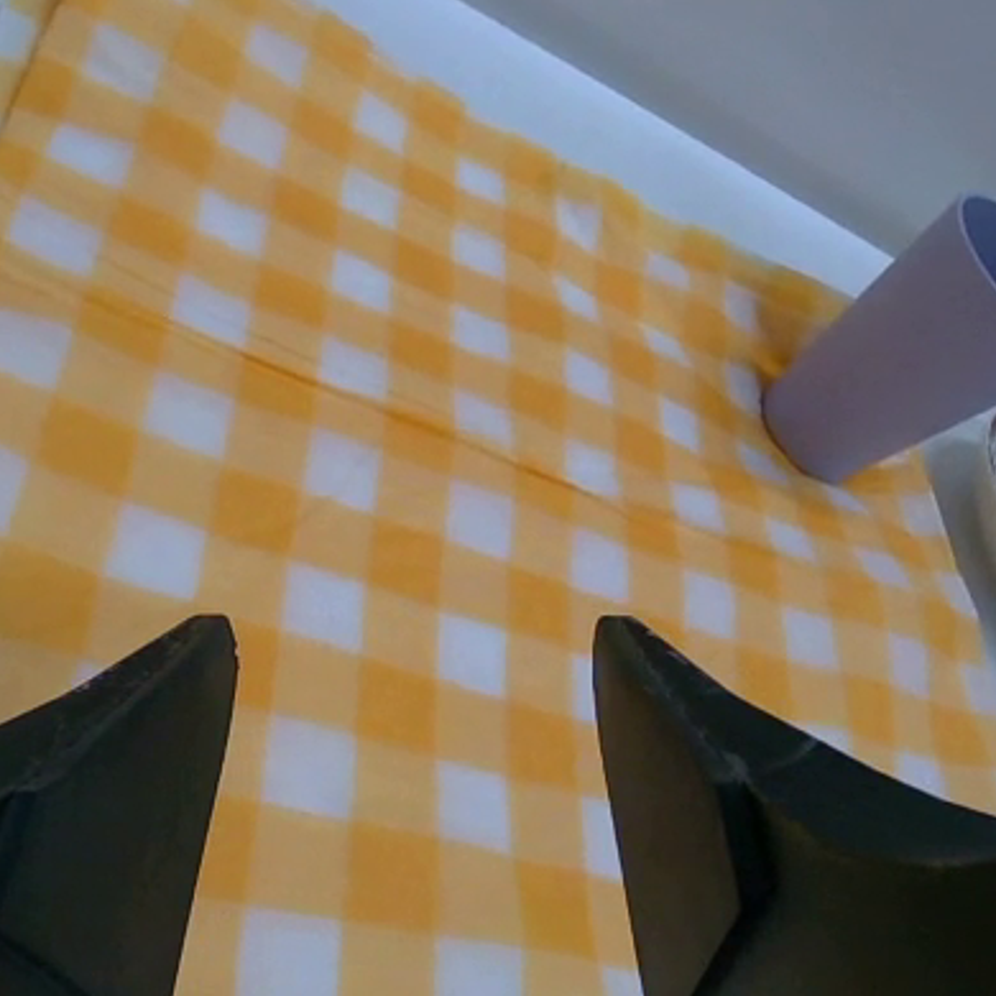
Do you agree or disagree: the gripper isn't to the right of the cup located at (979, 312) in the wrist camera image. agree
To hold on to the cup located at (979, 312) with a single half-width crop, which side should I cut away, left or right? left
